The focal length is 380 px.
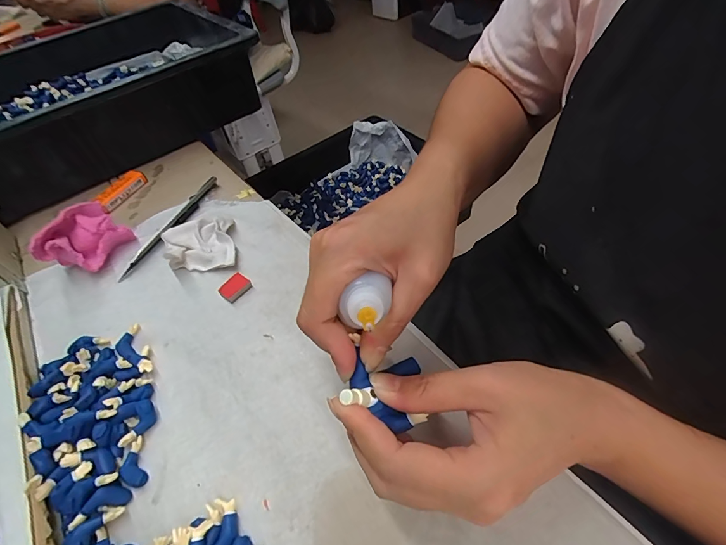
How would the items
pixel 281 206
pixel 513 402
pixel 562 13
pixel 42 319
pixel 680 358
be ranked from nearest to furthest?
pixel 513 402 < pixel 680 358 < pixel 562 13 < pixel 42 319 < pixel 281 206

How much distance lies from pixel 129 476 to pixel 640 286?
295 mm

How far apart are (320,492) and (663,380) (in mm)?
185

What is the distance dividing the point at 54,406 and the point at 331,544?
193mm

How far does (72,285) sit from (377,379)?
1.016ft

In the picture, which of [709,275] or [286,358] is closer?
[709,275]

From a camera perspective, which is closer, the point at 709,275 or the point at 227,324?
the point at 709,275

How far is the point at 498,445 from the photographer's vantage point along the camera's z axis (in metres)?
0.148

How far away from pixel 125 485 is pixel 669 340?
11.73 inches

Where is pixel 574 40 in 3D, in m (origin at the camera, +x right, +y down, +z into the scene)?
(0.134, -0.148, 0.240)

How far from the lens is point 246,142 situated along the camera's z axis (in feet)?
4.028

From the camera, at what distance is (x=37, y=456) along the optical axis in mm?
216

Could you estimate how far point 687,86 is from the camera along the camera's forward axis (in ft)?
0.545

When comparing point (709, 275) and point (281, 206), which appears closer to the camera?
point (709, 275)

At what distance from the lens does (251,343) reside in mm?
270

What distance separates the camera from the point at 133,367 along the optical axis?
10.17 inches

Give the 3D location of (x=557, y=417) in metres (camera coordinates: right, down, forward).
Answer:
(0.080, 0.060, 0.155)

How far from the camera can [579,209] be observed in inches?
8.50

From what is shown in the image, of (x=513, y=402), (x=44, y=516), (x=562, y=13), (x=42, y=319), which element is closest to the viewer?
(x=513, y=402)

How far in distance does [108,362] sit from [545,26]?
0.371 metres

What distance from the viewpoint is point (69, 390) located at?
0.248 meters

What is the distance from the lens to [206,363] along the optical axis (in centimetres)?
26.5

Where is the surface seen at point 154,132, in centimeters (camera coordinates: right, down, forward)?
(-24.8, -16.6, 44.7)
